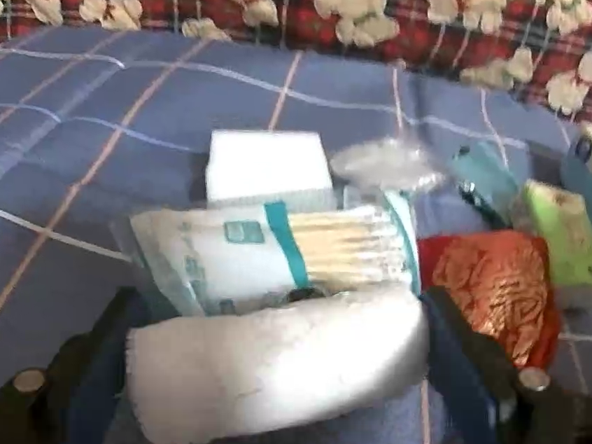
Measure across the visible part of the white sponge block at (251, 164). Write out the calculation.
Real span ~ 5.8 cm
Endpoints: (206, 167), (327, 161)
Span in pixels = sqrt((327 - 206)**2 + (167 - 161)**2) = 121 px
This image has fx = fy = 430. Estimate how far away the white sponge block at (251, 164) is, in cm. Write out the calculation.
Distance = focal length * real span / span in pixels = 430 * 5.8 / 121 = 20.6 cm
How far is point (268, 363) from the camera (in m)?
0.093
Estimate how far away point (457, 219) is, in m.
0.235
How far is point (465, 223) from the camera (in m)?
0.234
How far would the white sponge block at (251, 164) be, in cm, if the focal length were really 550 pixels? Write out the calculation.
Distance = focal length * real span / span in pixels = 550 * 5.8 / 121 = 26.4 cm
